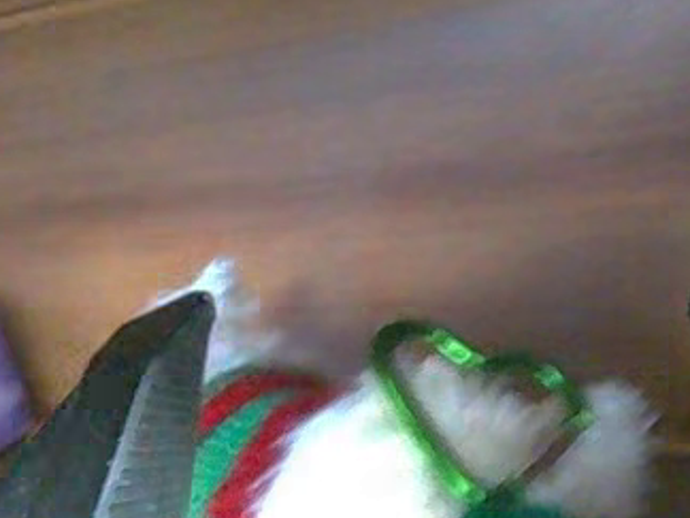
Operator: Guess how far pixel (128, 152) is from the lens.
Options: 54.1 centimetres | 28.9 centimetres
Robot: 28.9 centimetres
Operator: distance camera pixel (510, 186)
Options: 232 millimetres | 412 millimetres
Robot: 232 millimetres
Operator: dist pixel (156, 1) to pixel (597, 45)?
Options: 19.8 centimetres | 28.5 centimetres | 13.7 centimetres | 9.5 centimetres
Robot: 13.7 centimetres
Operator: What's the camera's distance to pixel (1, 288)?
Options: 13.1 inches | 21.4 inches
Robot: 13.1 inches
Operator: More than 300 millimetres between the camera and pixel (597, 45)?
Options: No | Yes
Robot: No
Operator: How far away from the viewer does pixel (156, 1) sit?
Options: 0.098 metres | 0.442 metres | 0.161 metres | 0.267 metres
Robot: 0.267 metres
